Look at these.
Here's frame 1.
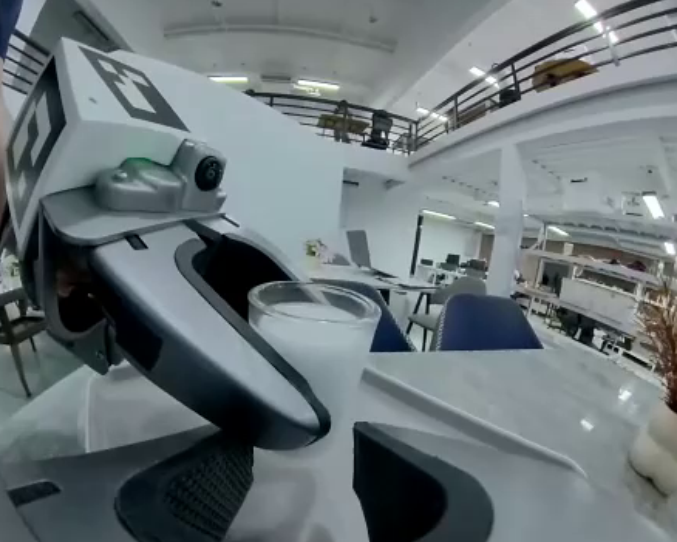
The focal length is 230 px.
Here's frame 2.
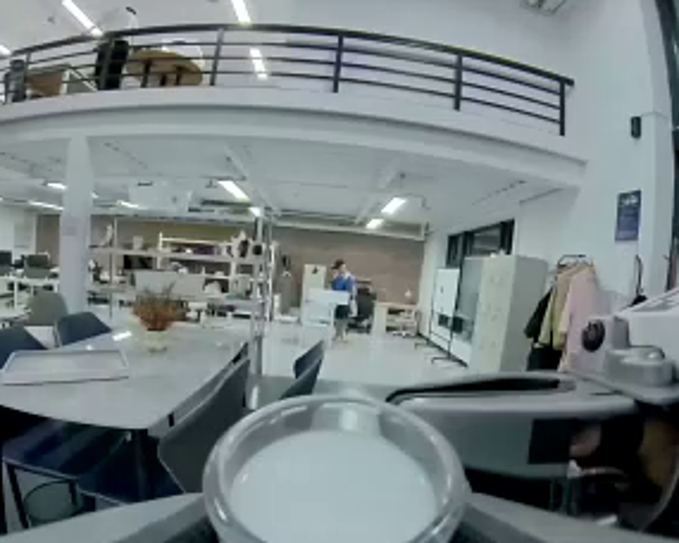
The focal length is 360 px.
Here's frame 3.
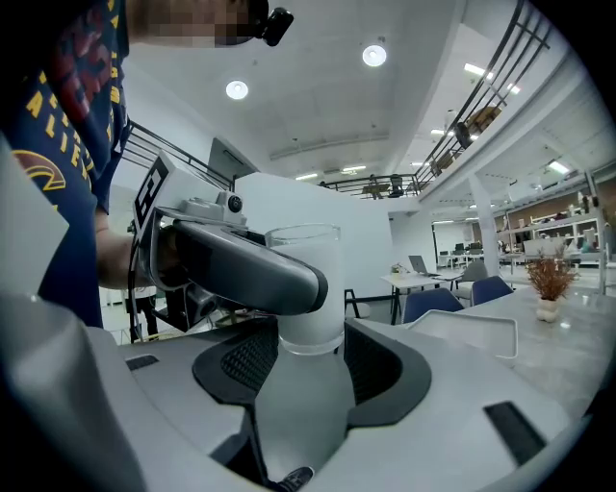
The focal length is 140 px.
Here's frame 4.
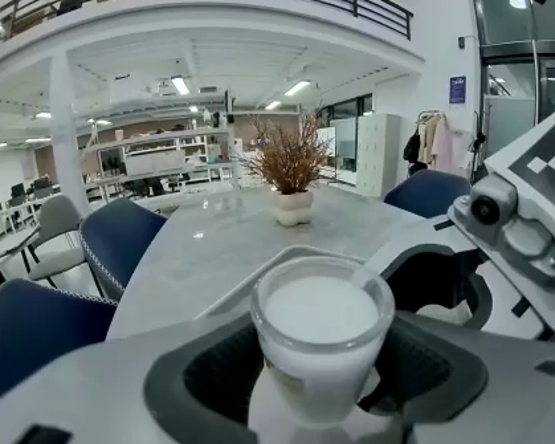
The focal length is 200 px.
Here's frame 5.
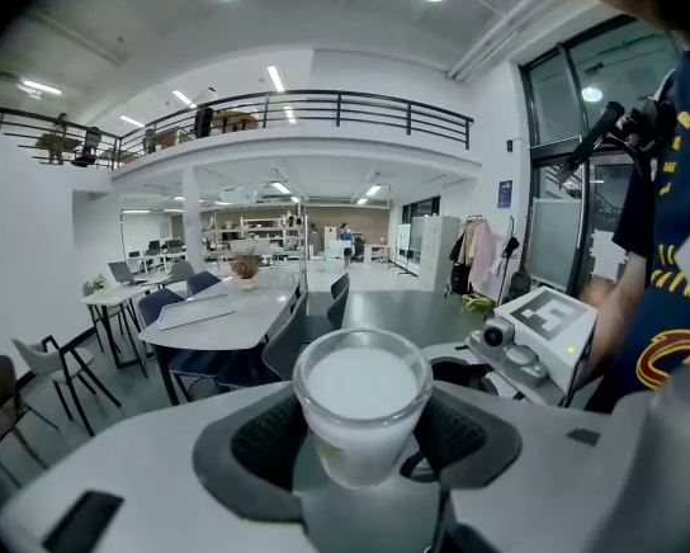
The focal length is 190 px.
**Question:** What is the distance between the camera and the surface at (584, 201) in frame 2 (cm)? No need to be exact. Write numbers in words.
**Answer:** three hundred forty-four centimetres

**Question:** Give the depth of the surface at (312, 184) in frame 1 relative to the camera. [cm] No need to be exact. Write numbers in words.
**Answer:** two hundred eighty-eight centimetres

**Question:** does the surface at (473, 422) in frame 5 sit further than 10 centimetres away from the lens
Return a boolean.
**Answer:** false

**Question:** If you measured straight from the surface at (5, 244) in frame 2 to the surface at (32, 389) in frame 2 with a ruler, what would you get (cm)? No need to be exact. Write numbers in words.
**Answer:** eight hundred sixty-six centimetres

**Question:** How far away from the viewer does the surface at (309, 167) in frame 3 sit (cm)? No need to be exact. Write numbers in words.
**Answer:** seven hundred eighteen centimetres

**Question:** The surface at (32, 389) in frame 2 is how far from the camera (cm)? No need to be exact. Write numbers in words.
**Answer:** seventy-seven centimetres

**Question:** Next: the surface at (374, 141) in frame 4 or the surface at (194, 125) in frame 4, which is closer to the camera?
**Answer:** the surface at (194, 125) in frame 4

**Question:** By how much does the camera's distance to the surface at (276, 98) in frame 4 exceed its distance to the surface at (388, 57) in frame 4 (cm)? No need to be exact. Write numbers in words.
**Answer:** two hundred seventy centimetres

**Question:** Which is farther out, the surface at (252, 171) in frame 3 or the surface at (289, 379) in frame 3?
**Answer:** the surface at (252, 171) in frame 3

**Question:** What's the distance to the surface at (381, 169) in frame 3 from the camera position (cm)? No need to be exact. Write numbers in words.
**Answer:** seven hundred six centimetres

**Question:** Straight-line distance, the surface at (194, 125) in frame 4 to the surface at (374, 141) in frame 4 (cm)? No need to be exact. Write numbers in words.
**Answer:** three hundred thirty-two centimetres

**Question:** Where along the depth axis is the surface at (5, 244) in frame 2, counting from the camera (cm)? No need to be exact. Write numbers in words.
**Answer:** six hundred thirty-two centimetres

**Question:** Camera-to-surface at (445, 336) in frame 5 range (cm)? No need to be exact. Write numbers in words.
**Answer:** two hundred fourteen centimetres

